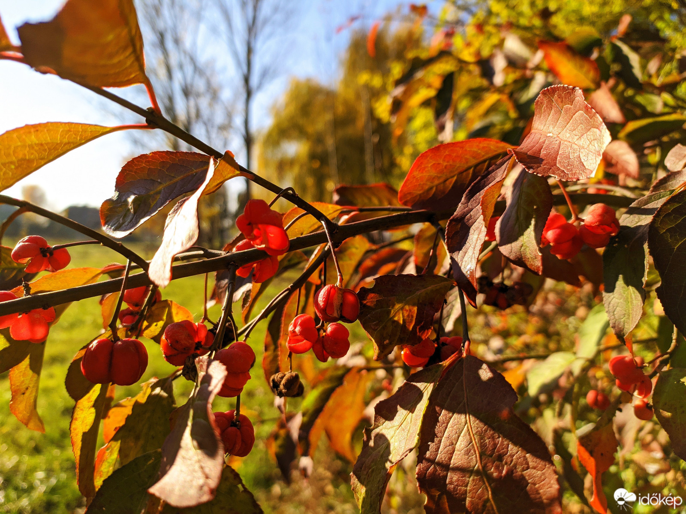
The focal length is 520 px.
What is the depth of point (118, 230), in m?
0.11
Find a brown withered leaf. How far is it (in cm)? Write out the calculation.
Location: (474, 225)
Edges: (458, 286), (504, 157)
Size in the image = sqrt((504 - 458)^2 + (286 - 157)^2) = 137 px
Physical size ≈ 3.2 cm
Depth = focal length * physical size / size in the image = 520 * 3.2 / 137 = 12.1 cm
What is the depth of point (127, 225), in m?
0.11
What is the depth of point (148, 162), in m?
0.11
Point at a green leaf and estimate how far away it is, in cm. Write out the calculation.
Location: (628, 264)
Edges: (617, 336), (642, 197)
Size in the image = sqrt((642 - 617)^2 + (336 - 197)^2) = 141 px
Physical size ≈ 3.8 cm
Depth = focal length * physical size / size in the image = 520 * 3.8 / 141 = 14.0 cm
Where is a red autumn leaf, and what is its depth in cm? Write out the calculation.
Location: (193, 445)
Edges: (180, 506), (212, 361)
Size in the image = sqrt((212 - 180)^2 + (506 - 361)^2) = 148 px
Physical size ≈ 2.6 cm
Depth = focal length * physical size / size in the image = 520 * 2.6 / 148 = 9.1 cm
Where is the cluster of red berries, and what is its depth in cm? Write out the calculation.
Location: (581, 235)
Edges: (540, 243), (617, 221)
Size in the image = sqrt((617 - 540)^2 + (243 - 221)^2) = 80 px
Physical size ≈ 2.2 cm
Depth = focal length * physical size / size in the image = 520 * 2.2 / 80 = 14.3 cm
